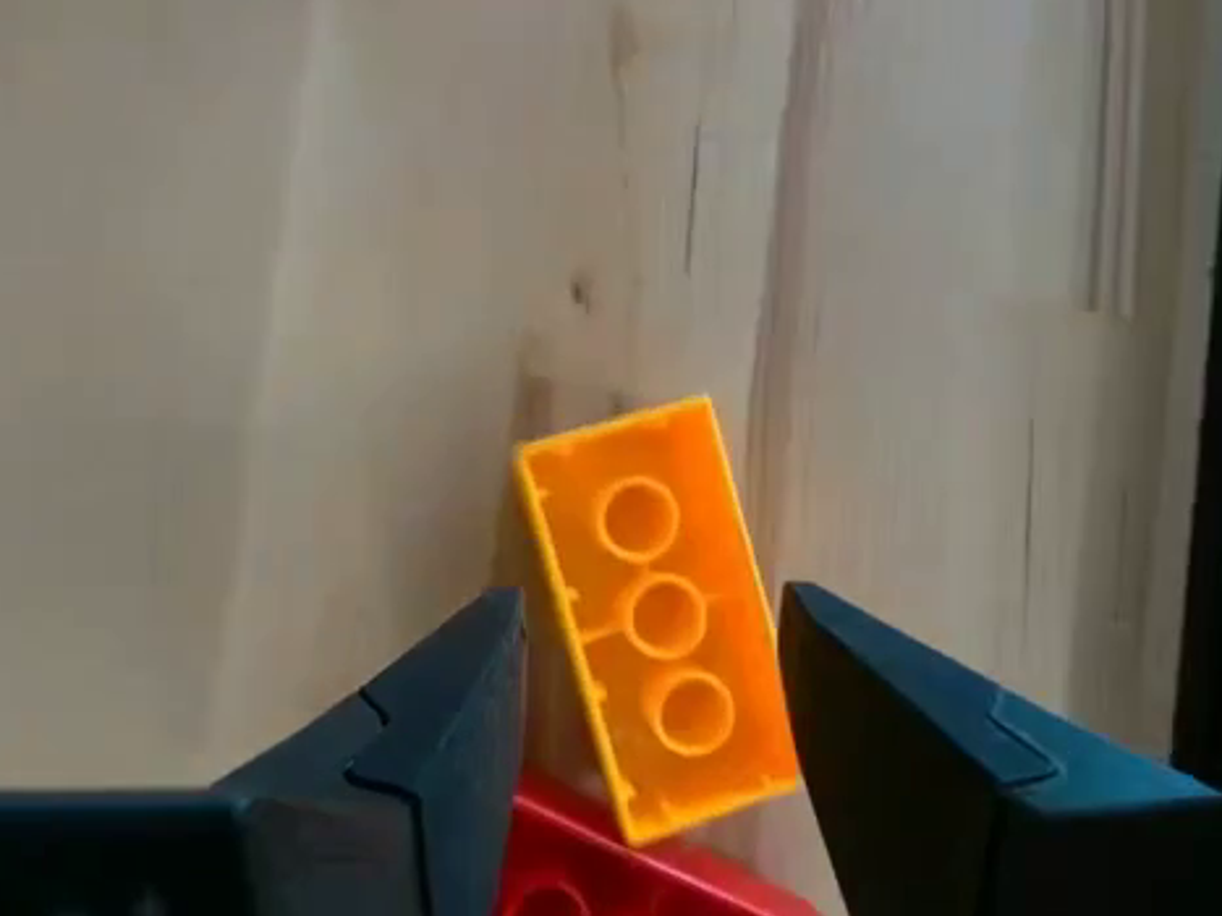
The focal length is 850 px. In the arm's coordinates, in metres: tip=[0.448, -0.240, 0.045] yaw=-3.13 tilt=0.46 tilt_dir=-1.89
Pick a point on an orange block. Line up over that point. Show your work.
Orange block: at (655, 624)
Going straight down, the gripper lands at: (628, 605)
Gap right in the image ≈ 0.005 m
Gap up in the image ≈ -0.003 m
Image right, in the arm's axes = (cos(yaw), sin(yaw)) = (cos(-3.13), sin(-3.13)) = (-1.000, -0.012)
Image up, in the arm's axes = (-sin(yaw), cos(yaw)) = (0.012, -1.000)
Move = gap right · image right + gap up · image up = 0.005 · (-1.000, -0.012) + (-0.003) · (0.012, -1.000) = (-0.005, 0.003) m
New position = tip + move = (0.448, -0.240) + (-0.005, 0.003) = (0.443, -0.237) m
Distance to move = √((-0.005)² + 0.003²) = 0.006 m
Lined up before moving (within 0.02 m)? 0.006 < 0.02, so yes
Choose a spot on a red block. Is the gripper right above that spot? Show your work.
Red block: at (592, 885)
Going straight down, the gripper lands at: (628, 605)
Gap right in the image ≈ -0.005 m
Gap up in the image ≈ -0.044 m
Image right, in the arm's axes = (cos(yaw), sin(yaw)) = (cos(-3.13), sin(-3.13)) = (-1.000, -0.012)
Image up, in the arm's axes = (-sin(yaw), cos(yaw)) = (0.012, -1.000)
Move = gap right · image right + gap up · image up = -0.005 · (-1.000, -0.012) + (-0.044) · (0.012, -1.000) = (0.004, 0.044) m
New position = tip + move = (0.448, -0.240) + (0.004, 0.044) = (0.452, -0.196) m
Distance to move = √(0.004² + 0.044²) = 0.044 m
Lined up (within 0.02 m)? 0.044 ≥ 0.02, so no
